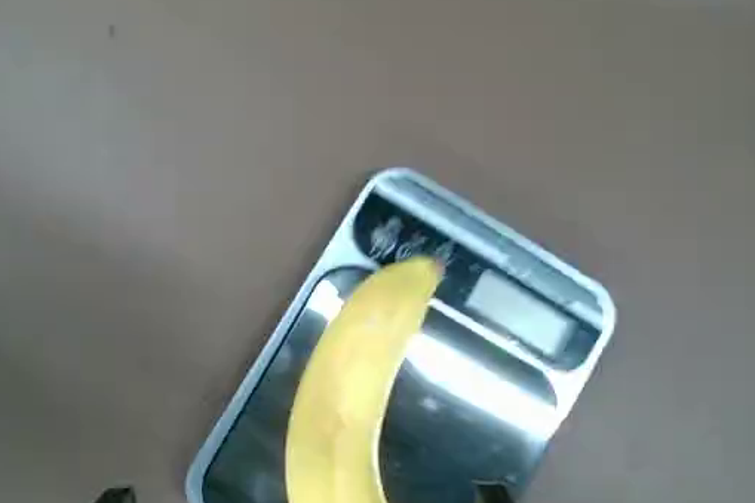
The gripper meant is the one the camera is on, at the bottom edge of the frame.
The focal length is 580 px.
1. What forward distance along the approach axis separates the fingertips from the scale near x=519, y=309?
13.8 cm more.
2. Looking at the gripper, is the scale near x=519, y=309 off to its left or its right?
Right!
